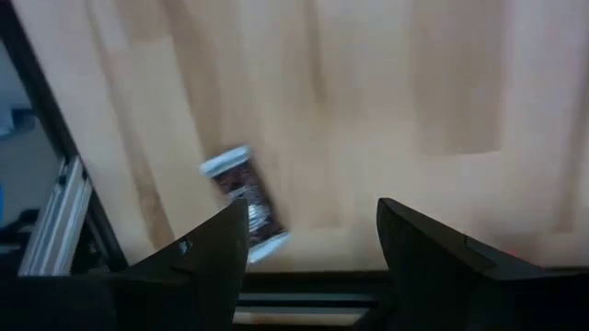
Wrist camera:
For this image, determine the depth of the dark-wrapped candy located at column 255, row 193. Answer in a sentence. Relative to the camera, the dark-wrapped candy located at column 255, row 193 sits at a depth of 19.4 centimeters.
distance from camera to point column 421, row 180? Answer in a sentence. Seen from the camera, point column 421, row 180 lies at a depth of 18.0 centimeters.
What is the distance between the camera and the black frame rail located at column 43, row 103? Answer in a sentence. The distance from the camera to the black frame rail located at column 43, row 103 is 20.4 centimeters.
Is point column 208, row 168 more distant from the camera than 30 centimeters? No.
